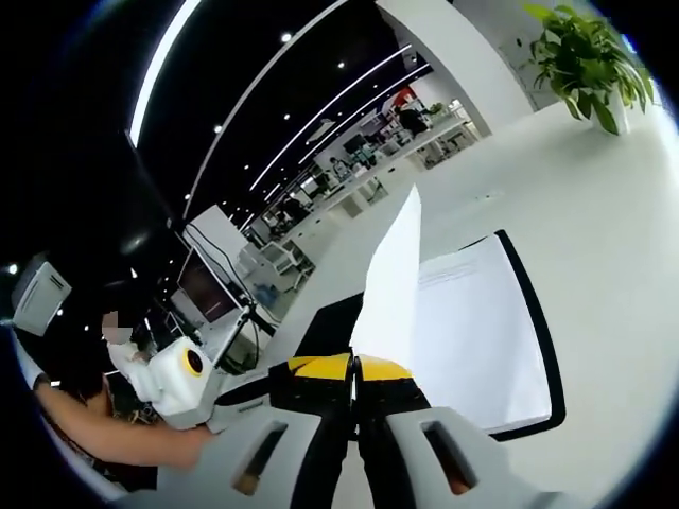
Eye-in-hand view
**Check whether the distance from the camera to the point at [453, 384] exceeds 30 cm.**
no

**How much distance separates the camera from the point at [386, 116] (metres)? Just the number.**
4.255

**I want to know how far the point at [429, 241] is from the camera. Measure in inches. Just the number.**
18.9

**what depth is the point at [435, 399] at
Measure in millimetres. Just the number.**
188

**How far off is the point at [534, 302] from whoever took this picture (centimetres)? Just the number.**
18.9

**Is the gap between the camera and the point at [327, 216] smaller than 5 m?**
yes

